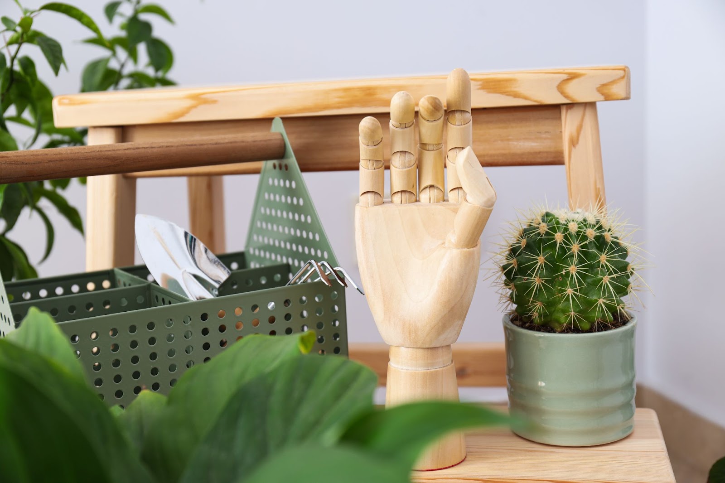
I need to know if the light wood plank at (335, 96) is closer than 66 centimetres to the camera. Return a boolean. false
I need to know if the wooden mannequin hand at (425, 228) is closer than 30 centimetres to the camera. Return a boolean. false
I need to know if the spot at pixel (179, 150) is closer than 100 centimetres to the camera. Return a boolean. true
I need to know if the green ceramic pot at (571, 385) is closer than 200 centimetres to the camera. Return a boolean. true
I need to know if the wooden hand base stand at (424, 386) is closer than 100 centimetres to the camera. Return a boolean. true
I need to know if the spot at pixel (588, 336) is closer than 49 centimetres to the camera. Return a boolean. false
